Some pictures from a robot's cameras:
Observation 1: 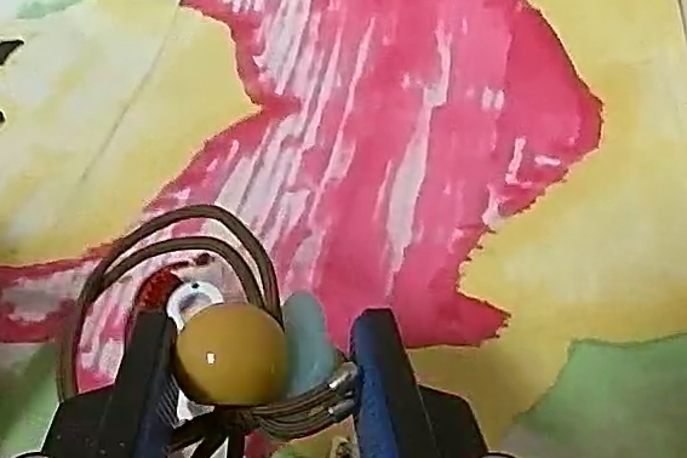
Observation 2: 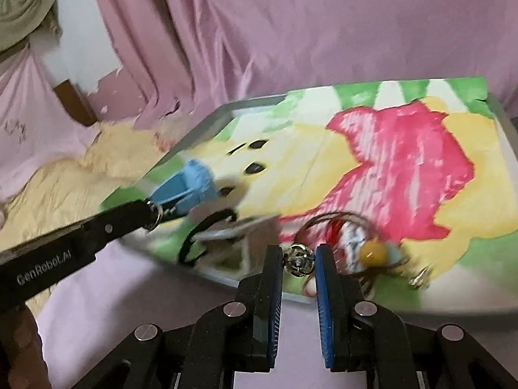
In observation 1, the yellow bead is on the left.
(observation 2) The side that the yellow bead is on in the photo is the right.
